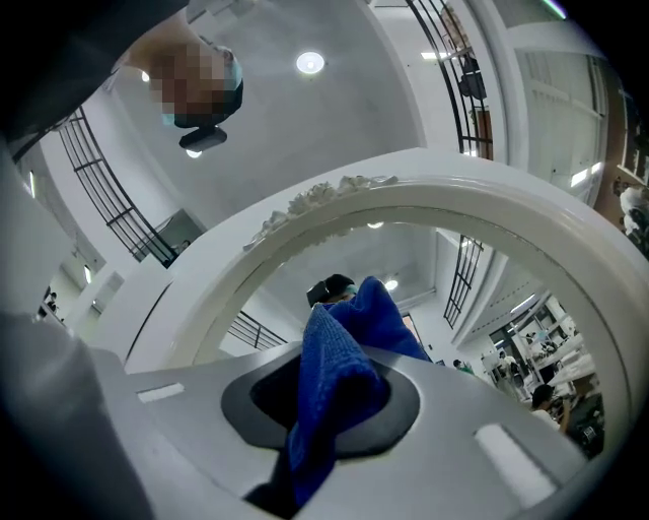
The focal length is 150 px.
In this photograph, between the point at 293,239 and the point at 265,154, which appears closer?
the point at 293,239

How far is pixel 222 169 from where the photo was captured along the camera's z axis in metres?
2.97

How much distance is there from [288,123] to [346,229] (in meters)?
3.66

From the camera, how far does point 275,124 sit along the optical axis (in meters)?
2.46

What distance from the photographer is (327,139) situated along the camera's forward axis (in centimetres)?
282.8

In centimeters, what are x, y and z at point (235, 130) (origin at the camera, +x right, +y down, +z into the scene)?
(-188.3, -283.3, 239.9)

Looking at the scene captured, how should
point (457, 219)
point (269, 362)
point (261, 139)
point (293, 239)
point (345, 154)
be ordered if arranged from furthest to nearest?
1. point (345, 154)
2. point (261, 139)
3. point (293, 239)
4. point (457, 219)
5. point (269, 362)

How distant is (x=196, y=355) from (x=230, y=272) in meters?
0.15

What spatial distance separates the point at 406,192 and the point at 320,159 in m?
3.75

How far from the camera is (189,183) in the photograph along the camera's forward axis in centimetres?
293.6

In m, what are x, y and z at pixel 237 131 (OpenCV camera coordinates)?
(-1.843, -2.817, 2.427)

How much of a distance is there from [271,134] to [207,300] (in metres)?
3.80

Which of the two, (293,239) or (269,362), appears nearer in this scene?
(269,362)

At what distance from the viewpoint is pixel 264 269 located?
11.22 inches

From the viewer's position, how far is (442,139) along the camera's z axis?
2.46 meters

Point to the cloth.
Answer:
(335, 391)

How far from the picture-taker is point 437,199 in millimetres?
165

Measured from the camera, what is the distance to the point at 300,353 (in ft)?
0.28
